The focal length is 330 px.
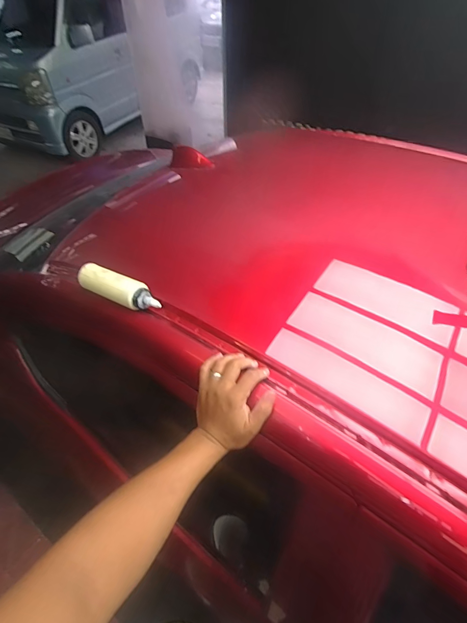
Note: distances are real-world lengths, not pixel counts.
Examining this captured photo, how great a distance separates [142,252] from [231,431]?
0.71 m

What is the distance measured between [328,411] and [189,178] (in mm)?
803

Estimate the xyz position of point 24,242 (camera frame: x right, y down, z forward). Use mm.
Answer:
(-720, -237, 1140)

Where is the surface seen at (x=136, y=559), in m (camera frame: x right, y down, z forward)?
(-0.109, 0.279, 0.372)

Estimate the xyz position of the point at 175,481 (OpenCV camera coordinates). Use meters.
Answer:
(-0.078, 0.227, 0.443)

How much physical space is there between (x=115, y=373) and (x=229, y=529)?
958 mm

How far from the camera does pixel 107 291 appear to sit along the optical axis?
2.151 ft

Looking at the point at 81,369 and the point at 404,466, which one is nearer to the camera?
the point at 404,466

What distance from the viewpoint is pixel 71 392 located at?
64.01 inches

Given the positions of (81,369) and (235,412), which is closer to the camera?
(235,412)

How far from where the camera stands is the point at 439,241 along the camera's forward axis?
29.52 inches

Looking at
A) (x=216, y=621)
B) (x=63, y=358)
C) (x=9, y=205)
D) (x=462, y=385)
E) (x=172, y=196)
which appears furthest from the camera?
(x=9, y=205)

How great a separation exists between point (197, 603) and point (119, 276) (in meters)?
1.23

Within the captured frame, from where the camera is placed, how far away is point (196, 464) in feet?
1.54

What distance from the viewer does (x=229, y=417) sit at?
48.9 centimetres

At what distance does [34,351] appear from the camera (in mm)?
1365

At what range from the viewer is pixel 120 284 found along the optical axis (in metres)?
0.63

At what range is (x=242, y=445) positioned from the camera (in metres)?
0.50

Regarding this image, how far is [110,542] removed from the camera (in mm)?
359

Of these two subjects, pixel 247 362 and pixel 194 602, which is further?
pixel 194 602

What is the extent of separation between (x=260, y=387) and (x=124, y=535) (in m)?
0.26

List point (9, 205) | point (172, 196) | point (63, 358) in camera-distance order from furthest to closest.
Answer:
point (9, 205) > point (63, 358) > point (172, 196)

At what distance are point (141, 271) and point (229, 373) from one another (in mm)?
636
